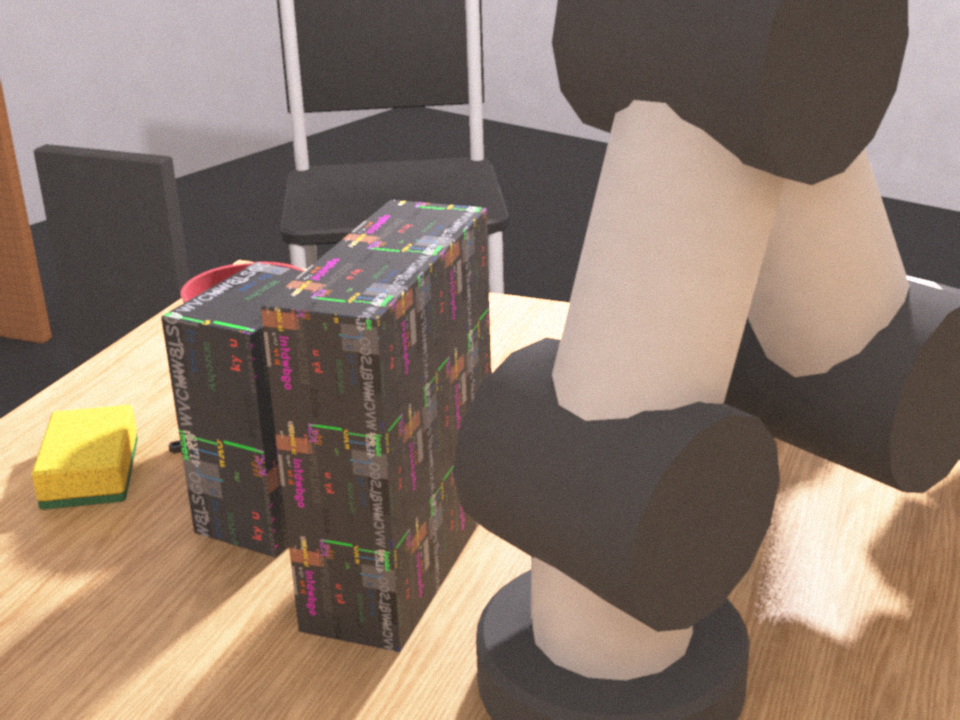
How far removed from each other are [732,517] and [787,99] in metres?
0.191

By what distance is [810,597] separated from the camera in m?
0.720

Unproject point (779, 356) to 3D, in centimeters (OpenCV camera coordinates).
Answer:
(15.3, -0.2, 64.8)

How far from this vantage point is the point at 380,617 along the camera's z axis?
2.231ft

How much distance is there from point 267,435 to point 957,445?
0.381 metres

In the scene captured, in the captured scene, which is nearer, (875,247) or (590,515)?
(590,515)

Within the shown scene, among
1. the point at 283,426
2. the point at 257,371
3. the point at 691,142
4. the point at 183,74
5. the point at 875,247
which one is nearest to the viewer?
the point at 691,142

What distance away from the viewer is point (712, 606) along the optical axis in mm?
593

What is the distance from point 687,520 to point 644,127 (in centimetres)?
17.1

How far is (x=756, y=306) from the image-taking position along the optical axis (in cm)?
62.9

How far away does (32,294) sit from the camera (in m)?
3.017

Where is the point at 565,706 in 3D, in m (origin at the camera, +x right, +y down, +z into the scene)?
(0.040, 0.162, 0.594)

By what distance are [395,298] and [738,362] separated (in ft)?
0.621

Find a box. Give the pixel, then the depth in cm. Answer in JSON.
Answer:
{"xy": [378, 415], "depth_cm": 62.3}

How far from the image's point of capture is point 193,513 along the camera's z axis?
2.589ft

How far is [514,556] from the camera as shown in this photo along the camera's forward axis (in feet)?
2.508

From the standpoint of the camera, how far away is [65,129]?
12.679 feet

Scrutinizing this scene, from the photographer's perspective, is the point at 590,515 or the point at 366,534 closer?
the point at 590,515
